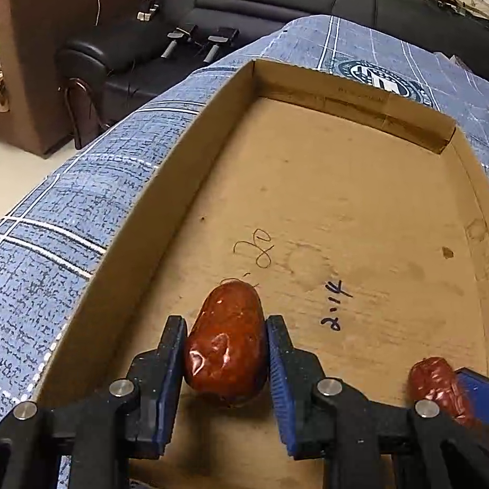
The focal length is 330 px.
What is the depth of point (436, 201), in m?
0.212
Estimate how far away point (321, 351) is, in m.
0.136
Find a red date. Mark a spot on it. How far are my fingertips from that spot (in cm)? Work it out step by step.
Where the fingertips would meet: at (225, 324), depth ≈ 13.1 cm
Red date: at (224, 351), depth ≈ 9.8 cm
Forward = object depth − fingertip depth = 9.8 − 13.1 = -3.3 cm
Right of the fingertips ≈ 0.0 cm
Down from the fingertips ≈ 0.0 cm
Distance = √(forward² + right² + down²) = √((-3.3)² + 0.0² + 0.0²) = 3.3 cm
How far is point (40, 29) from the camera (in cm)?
94.9
